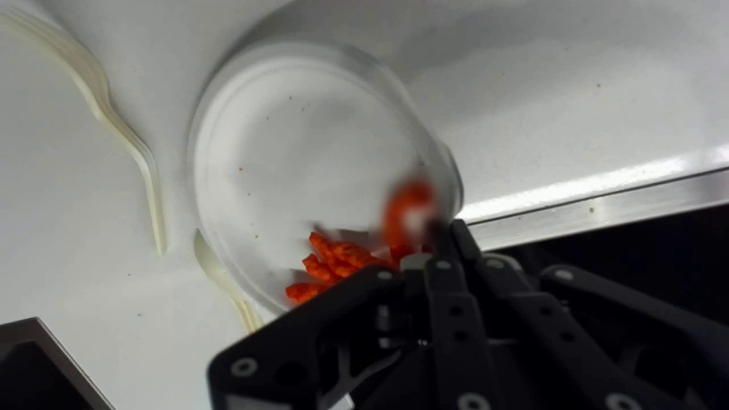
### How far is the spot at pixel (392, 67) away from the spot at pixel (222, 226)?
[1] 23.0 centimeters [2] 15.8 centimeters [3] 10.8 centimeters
3

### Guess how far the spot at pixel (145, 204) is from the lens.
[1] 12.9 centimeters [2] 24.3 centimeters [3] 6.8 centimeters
2

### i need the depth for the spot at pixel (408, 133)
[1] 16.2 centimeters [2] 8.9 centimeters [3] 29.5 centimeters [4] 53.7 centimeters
1

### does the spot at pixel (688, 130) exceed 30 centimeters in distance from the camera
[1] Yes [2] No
2

